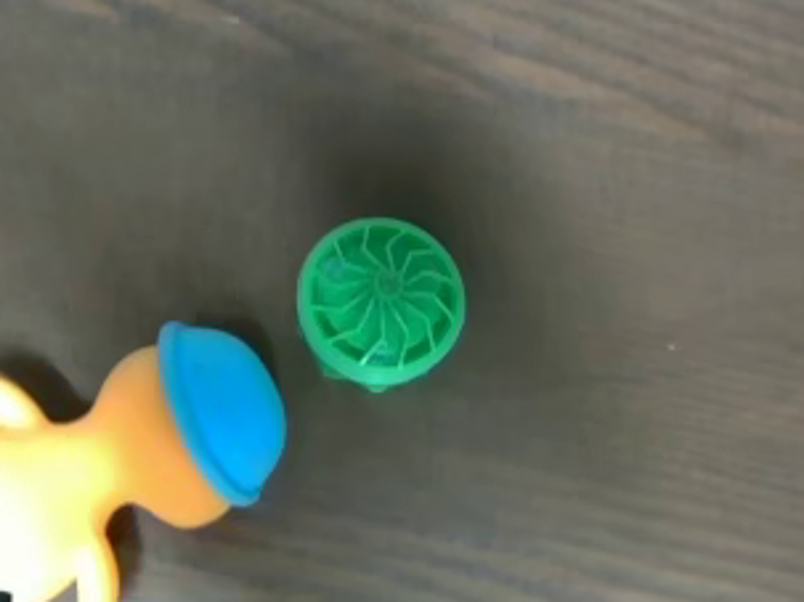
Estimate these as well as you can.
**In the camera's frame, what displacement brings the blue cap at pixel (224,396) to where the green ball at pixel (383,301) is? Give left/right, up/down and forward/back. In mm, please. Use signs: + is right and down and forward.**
[41, -27, 30]

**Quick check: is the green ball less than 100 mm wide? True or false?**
True.

